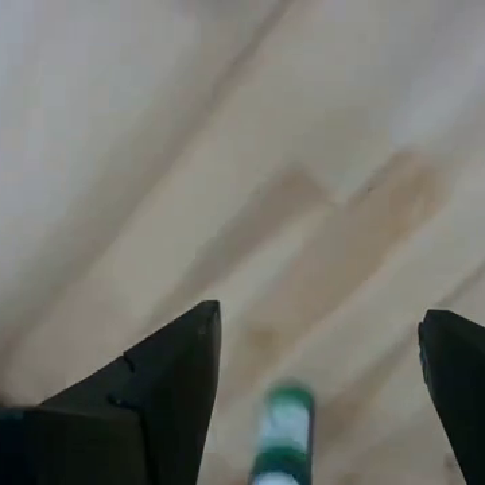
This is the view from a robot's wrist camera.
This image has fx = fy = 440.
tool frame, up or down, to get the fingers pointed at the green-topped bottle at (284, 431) Down.
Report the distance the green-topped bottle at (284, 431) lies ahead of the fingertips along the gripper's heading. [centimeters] About 10.7 cm.
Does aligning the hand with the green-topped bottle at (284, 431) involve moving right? No.
